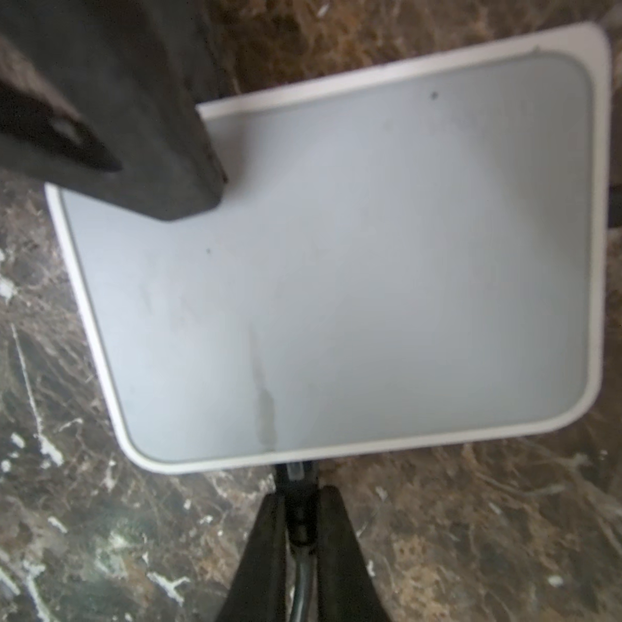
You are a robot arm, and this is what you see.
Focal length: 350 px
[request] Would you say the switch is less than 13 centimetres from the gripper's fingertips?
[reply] Yes.
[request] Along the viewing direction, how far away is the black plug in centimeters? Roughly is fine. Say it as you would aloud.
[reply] Nine centimetres.
